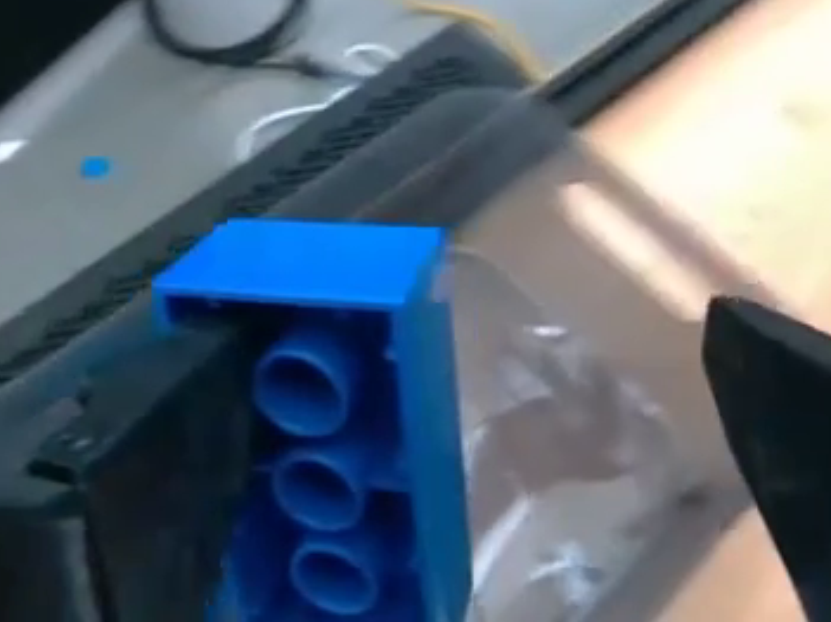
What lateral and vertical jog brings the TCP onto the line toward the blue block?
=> left 2cm, then down 2cm
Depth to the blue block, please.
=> approximately 10cm
